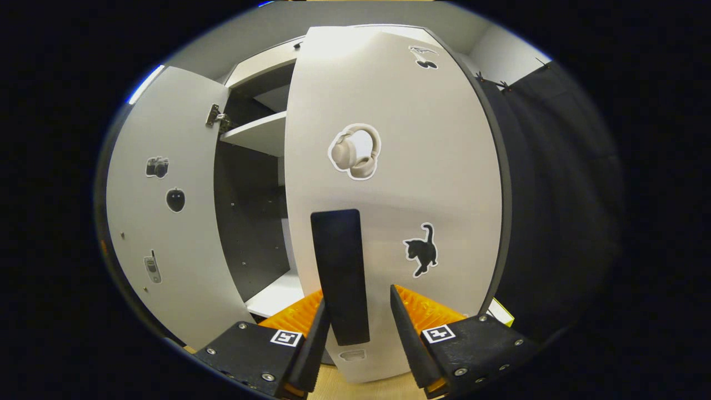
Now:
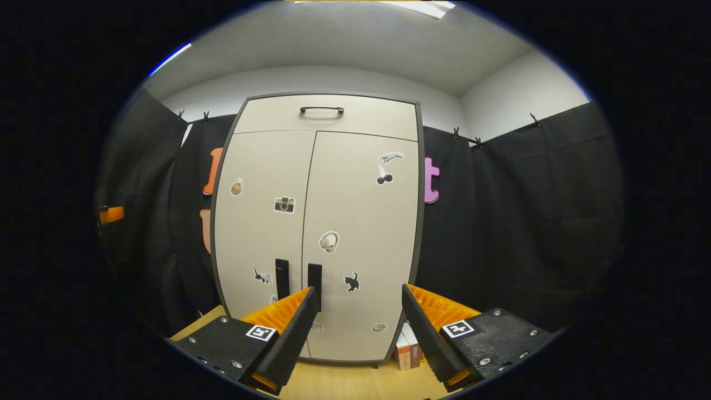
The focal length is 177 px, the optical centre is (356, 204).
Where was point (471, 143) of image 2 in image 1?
[499, 87]
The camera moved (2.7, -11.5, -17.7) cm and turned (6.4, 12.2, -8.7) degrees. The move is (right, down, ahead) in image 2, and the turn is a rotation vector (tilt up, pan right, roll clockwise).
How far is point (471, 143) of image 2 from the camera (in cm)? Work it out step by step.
Match in image 1: (499, 87)
Lens distortion: too large to triangulate
Depth ≈ 96.3 cm
